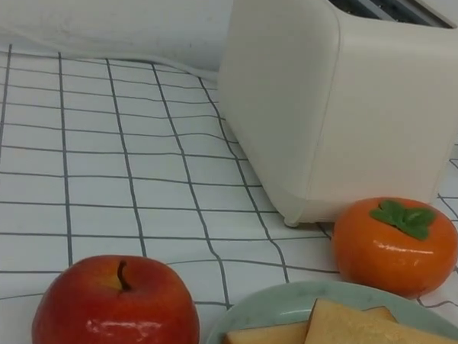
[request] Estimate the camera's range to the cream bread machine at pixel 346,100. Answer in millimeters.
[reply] 449 millimeters
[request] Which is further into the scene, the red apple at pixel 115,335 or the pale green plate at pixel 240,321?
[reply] The pale green plate
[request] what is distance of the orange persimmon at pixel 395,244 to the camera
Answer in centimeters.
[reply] 45.1 centimeters
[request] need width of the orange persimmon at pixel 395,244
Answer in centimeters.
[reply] 8.7 centimeters
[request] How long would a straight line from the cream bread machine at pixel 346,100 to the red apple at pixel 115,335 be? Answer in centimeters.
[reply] 23.0 centimeters
